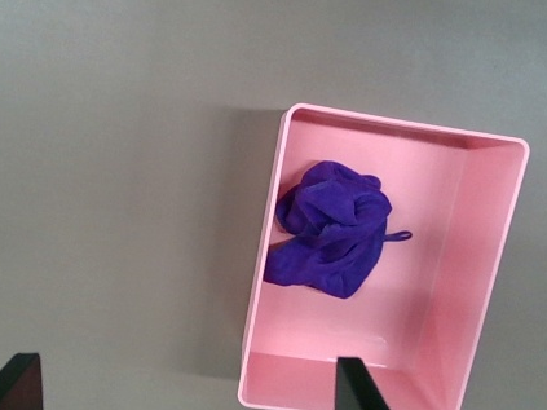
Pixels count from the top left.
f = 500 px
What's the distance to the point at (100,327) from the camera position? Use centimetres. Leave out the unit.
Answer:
60.5
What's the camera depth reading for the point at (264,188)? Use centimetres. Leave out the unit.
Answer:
58.9
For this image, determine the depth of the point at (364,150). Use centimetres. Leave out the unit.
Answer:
59.0
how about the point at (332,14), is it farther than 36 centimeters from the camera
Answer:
yes
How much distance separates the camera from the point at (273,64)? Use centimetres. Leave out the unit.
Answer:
55.6
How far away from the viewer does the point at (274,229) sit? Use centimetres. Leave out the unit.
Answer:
60.1
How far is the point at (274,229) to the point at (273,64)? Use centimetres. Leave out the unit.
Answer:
19.2
